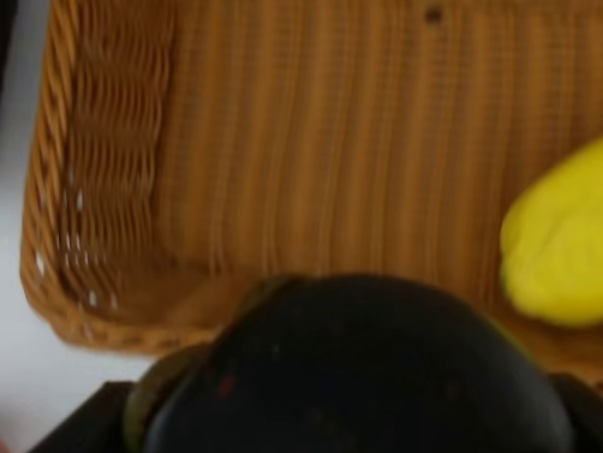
which one is more distant the point at (353,406) or point (174,52) Answer: point (174,52)
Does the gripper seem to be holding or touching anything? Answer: A large, dark, rounded object at the bottom of the view seems to be in the gripper, though it's too dark and blurry to say what it is.
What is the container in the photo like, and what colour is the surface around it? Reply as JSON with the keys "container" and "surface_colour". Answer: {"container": "brown woven basket", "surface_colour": "light grey or white"}
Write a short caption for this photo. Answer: A close view from above of a woven basket, with a large dark rounded shape in the foreground.
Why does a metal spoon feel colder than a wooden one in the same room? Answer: Metal conducts heat away from your hand faster than wood does, so it feels colder even at the same temperature.
